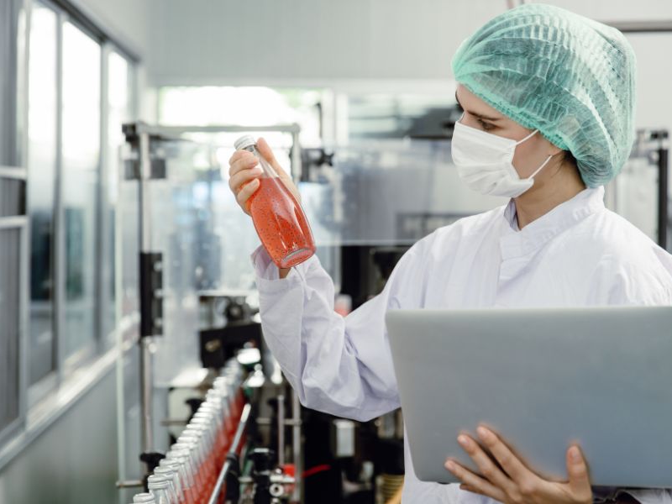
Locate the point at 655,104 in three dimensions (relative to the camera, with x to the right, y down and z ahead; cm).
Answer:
(198, -91, 491)

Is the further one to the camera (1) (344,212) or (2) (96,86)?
(2) (96,86)

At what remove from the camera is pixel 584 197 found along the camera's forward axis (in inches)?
44.5

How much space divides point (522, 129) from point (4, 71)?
192cm

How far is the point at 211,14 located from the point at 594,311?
435 cm

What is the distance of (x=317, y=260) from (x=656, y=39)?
14.6 feet

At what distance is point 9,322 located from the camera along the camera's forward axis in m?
2.49

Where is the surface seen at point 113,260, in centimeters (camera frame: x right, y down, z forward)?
(-108, 4, 380)

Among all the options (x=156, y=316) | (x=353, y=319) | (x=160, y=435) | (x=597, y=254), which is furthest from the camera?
(x=160, y=435)

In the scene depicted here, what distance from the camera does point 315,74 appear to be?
4807 mm

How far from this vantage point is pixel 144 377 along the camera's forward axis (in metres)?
2.15

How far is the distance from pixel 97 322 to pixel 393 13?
2592mm

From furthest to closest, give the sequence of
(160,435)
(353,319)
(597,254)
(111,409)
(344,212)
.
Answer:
1. (111,409)
2. (160,435)
3. (344,212)
4. (353,319)
5. (597,254)

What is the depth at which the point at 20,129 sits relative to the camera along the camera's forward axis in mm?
2551

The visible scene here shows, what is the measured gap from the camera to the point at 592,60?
111 centimetres

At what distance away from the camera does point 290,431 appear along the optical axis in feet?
7.87

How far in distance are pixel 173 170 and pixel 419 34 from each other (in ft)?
9.61

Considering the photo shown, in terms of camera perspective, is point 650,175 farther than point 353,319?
Yes

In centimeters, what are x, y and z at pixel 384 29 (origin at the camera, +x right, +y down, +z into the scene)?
(30, -136, 483)

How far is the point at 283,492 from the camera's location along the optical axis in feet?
5.74

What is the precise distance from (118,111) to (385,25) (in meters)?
1.71

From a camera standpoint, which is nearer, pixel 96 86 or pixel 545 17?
pixel 545 17

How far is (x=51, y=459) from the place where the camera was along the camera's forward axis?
276 cm
